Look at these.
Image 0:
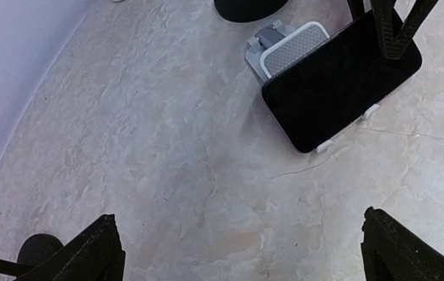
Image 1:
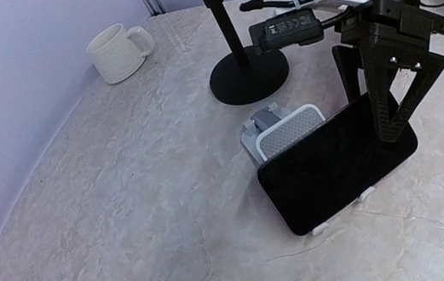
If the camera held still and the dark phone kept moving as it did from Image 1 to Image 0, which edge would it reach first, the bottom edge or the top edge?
The top edge
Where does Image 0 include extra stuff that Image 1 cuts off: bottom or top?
Bottom
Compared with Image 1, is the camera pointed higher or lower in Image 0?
Lower
